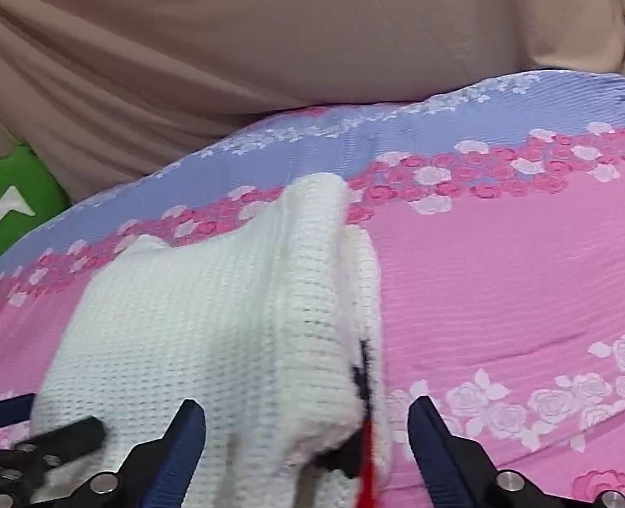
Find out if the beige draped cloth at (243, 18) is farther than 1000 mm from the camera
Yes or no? No
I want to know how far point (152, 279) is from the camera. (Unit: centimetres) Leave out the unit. 23.2
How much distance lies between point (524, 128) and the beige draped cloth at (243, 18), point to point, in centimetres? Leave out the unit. 43.7
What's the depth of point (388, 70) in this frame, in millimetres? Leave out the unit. 573
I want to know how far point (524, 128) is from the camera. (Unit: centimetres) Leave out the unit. 40.8
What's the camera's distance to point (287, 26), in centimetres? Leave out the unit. 52.9
